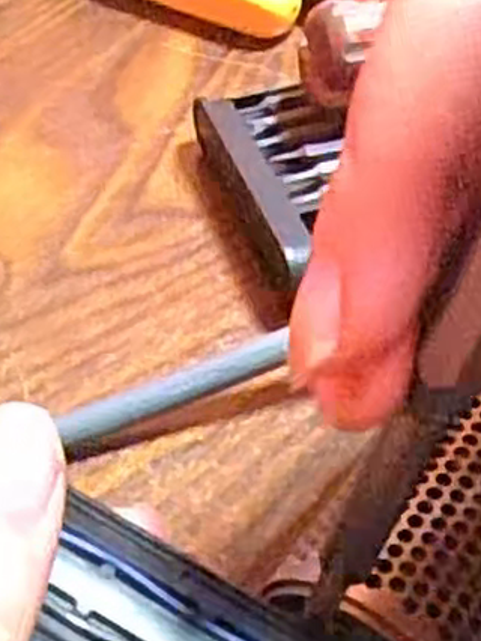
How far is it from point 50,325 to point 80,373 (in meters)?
0.01

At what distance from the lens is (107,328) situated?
0.22 m

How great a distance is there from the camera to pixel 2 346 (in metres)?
0.22

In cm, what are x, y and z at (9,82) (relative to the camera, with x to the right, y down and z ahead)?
(-6.1, -6.3, 27.5)

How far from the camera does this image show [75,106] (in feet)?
0.89

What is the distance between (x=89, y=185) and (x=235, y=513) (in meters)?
0.10

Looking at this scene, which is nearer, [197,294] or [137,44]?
[197,294]

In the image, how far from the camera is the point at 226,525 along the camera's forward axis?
190 mm

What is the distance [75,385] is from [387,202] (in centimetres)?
12.2

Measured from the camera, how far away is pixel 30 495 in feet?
0.39

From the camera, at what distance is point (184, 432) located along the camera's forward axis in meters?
0.20

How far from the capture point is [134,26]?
29.1 cm

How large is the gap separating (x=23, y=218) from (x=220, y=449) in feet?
0.26

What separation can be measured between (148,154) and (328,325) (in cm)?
16.7

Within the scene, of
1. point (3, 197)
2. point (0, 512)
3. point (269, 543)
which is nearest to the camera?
point (0, 512)

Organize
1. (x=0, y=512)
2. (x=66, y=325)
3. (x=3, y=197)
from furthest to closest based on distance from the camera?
(x=3, y=197)
(x=66, y=325)
(x=0, y=512)

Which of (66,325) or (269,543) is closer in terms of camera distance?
(269,543)

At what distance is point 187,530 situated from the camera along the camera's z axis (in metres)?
0.19

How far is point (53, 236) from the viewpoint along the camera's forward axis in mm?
239

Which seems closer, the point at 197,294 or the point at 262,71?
the point at 197,294

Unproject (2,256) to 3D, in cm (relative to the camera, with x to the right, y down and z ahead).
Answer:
(-5.3, -1.4, 23.4)

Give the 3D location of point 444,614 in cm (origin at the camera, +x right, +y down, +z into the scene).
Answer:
(2.6, 3.8, 13.9)

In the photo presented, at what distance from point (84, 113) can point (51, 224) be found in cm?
4.0
